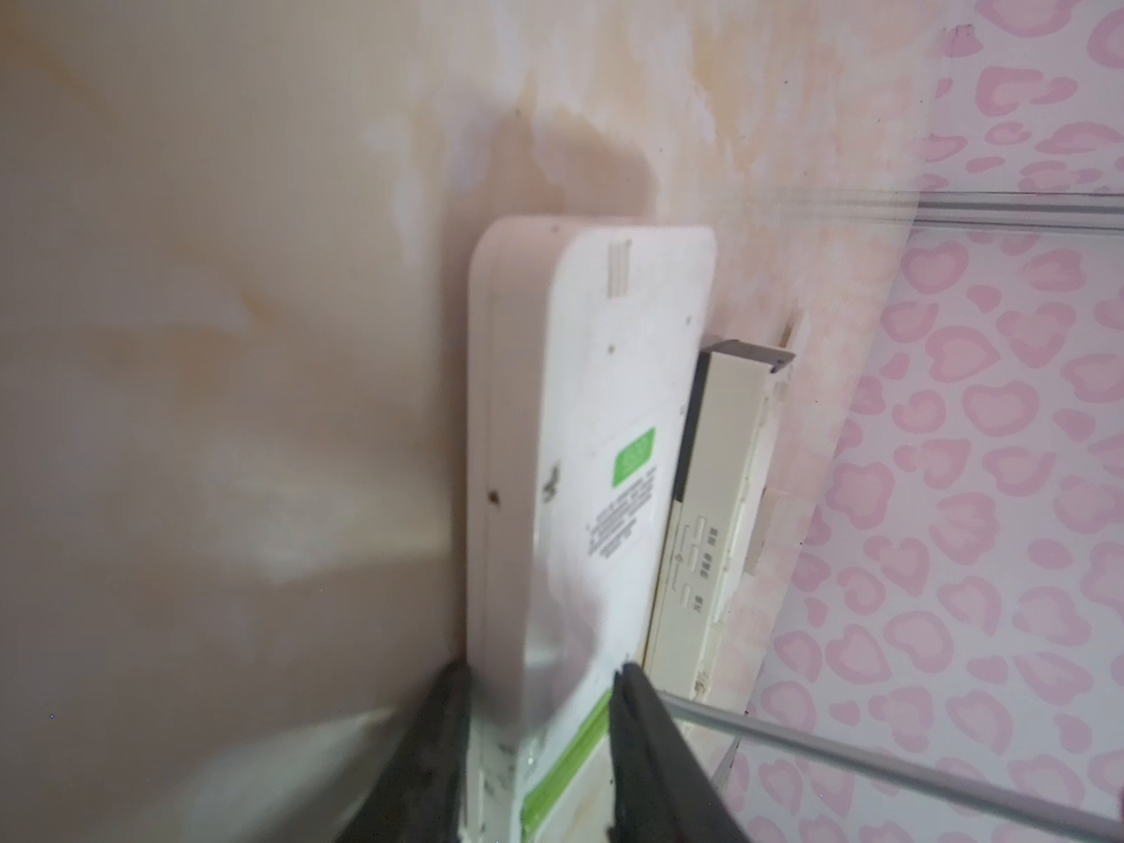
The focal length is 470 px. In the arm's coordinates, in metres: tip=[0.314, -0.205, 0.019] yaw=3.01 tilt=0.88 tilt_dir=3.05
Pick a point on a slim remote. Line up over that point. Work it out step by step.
Slim remote: at (705, 525)
Going straight down, the gripper lands at: (534, 693)
Error right in the picture ≈ 0.090 m
Error up in the picture ≈ -0.012 m (measured parallel to the ground, though from here the point appears above the landing spot)
Picture right, in the arm's axes = (cos(yaw), sin(yaw)) = (cos(3.01), sin(3.01)) = (-0.991, 0.131)
Picture up, in the arm's axes = (-sin(yaw), cos(yaw)) = (-0.131, -0.991)
Move = error right · picture right + error up · picture up = 0.090 · (-0.991, 0.131) + (-0.012) · (-0.131, -0.991) = (-0.088, 0.024) m
New position = tip + move = (0.314, -0.205) + (-0.088, 0.024) = (0.226, -0.181) m
Length of the move = √((-0.088)² + 0.024²) = 0.091 m
Lined up before moving (within 0.02 m)? 0.091 ≥ 0.02, so no
